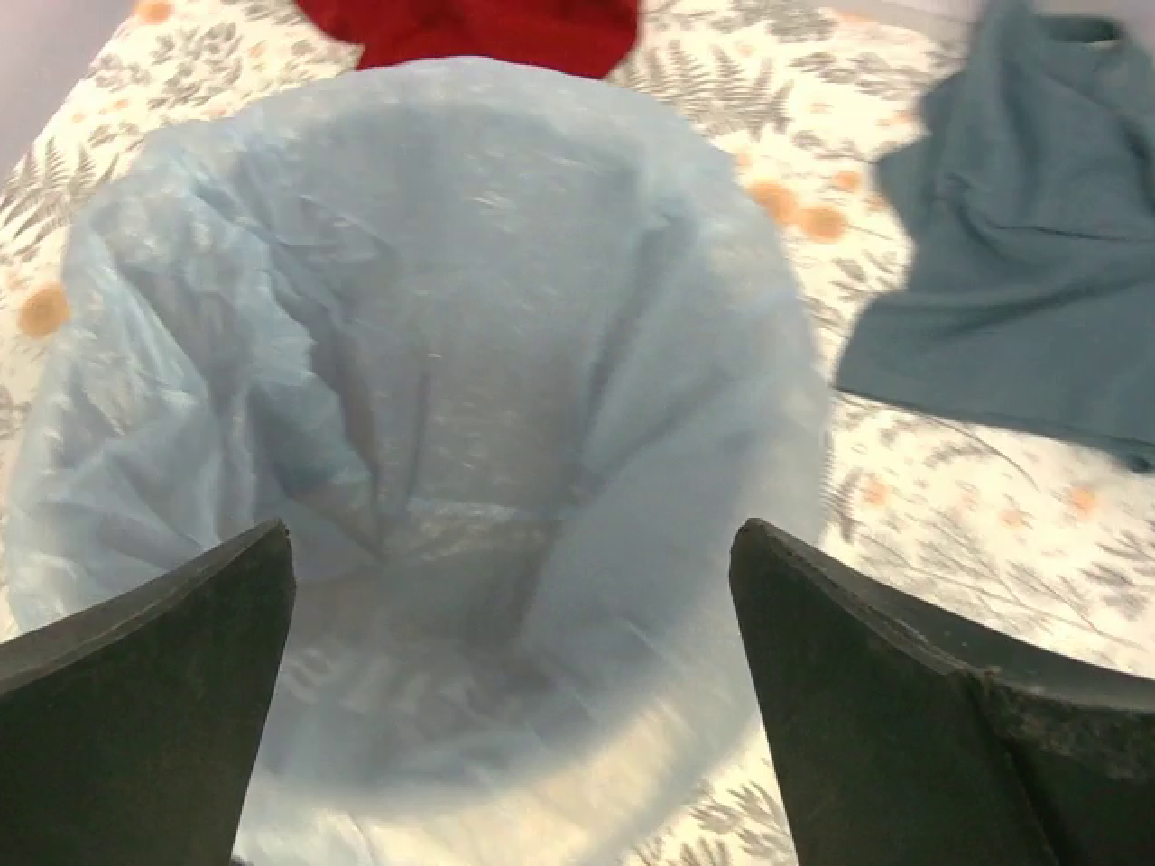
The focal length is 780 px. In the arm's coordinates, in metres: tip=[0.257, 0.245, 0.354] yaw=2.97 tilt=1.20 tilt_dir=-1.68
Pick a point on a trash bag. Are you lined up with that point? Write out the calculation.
Trash bag: pixel (435, 338)
Going straight down, the gripper lands at: (609, 650)
Offset right in the image ≈ -0.073 m
Offset up in the image ≈ 0.145 m
Image right, in the arm's axes = (cos(yaw), sin(yaw)) = (cos(2.97), sin(2.97)) = (-0.985, 0.171)
Image up, in the arm's axes = (-sin(yaw), cos(yaw)) = (-0.171, -0.985)
Move = offset right × image right + offset up × image up = -0.073 × (-0.985, 0.171) + 0.145 × (-0.171, -0.985) = (0.047, -0.155) m
Target = tip + move = (0.257, 0.245) + (0.047, -0.155) = (0.304, 0.090) m
Distance to move = √(0.047² + (-0.155)²) = 0.162 m
Lined up (within 0.02 m)? 0.162 ≥ 0.02, so no
